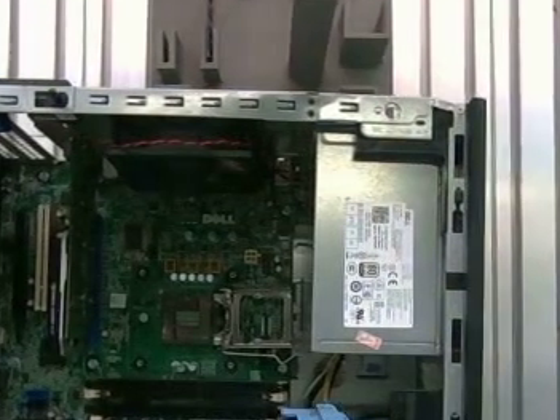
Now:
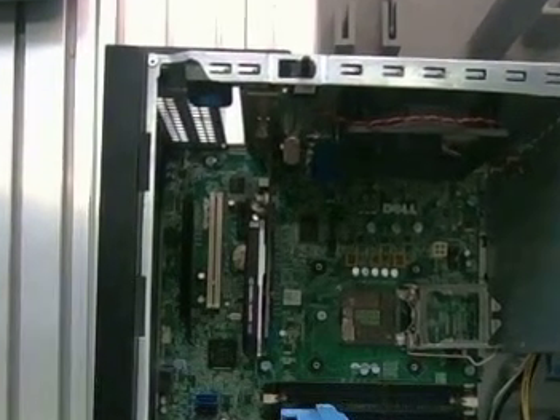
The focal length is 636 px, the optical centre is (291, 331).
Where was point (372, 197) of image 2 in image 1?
[190, 208]
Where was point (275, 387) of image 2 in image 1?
[99, 383]
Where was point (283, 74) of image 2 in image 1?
[38, 104]
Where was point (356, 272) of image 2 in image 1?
[175, 277]
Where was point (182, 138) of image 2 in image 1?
[11, 155]
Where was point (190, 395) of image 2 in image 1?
[23, 390]
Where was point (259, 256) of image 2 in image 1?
[63, 263]
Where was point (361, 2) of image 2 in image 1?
[188, 27]
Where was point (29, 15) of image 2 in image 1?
out of view
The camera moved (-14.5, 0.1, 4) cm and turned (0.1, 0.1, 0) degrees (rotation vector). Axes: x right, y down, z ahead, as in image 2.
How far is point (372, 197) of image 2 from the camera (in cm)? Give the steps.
In image 1: (190, 208)
Lens distortion: small
Without the rotation = (190, 208) rotated by (-0.1, -0.1, 0) degrees = (189, 209)
Shift in x = 189 − 372 = -183 px
Pixels from centre = 189 − 291 = -102 px
Depth = (focal length × move right − pixels from centre × move ahead) ÷ shift = (636 × (-14.5) − (-102) × 4) ÷ (-183) = (-9222 − (-408)) ÷ (-183) = -8814 ÷ (-183) = 48.2 cm
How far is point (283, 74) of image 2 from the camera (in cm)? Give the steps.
In image 1: (38, 104)
Lens distortion: small
Without the rotation = (38, 104) rotated by (-0.1, -0.1, 0) degrees = (37, 105)
Shift in x = 37 − 283 = -246 px
Pixels from centre = 37 − 291 = -254 px
Depth = (focal length × move right − pixels from centre × move ahead) ÷ shift = (636 × (-14.5) − (-254) × 4) ÷ (-246) = (-9222 − (-1016)) ÷ (-246) = -8206 ÷ (-246) = 33.4 cm
